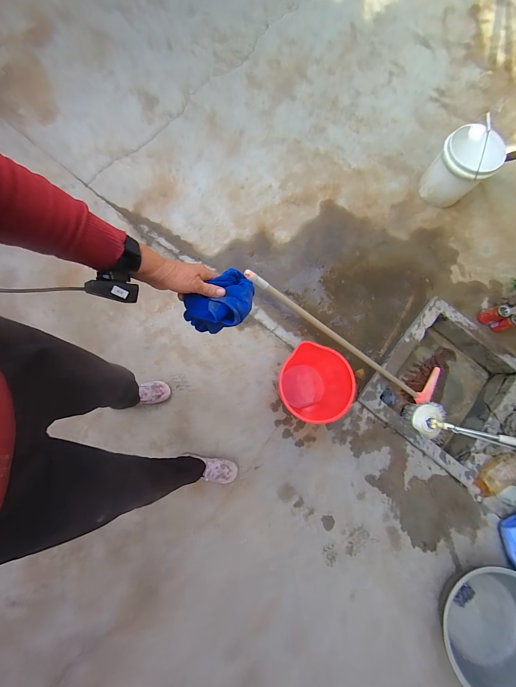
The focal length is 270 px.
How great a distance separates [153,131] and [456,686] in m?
2.744

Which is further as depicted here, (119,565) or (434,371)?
(434,371)

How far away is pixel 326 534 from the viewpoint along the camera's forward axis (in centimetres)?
107.7

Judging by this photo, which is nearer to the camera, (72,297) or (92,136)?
(72,297)

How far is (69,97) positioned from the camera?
141.6 cm

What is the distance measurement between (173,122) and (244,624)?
230.8 centimetres

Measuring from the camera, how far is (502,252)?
4.612ft

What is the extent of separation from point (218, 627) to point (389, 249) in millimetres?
1784

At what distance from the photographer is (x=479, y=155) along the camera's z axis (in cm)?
118.0

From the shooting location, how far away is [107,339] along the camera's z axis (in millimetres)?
1213

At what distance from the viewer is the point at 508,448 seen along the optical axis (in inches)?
45.23

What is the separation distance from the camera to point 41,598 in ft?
3.274

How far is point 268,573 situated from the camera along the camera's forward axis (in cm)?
102.9

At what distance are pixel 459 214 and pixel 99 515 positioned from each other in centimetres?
191.1

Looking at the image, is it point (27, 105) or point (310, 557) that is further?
point (27, 105)

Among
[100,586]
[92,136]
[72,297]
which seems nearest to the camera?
[100,586]

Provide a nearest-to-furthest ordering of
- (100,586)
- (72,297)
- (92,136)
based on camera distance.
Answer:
(100,586), (72,297), (92,136)

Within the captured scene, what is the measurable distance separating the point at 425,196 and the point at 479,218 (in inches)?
12.44

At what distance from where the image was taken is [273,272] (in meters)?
1.348

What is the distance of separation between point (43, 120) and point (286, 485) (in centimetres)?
217.1

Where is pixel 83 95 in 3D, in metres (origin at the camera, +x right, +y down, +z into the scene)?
(-0.927, -1.303, 1.428)

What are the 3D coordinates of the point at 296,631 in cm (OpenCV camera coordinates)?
(14.0, 107.8, 102.0)

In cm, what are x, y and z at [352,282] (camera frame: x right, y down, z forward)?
(46.0, -29.6, 136.0)
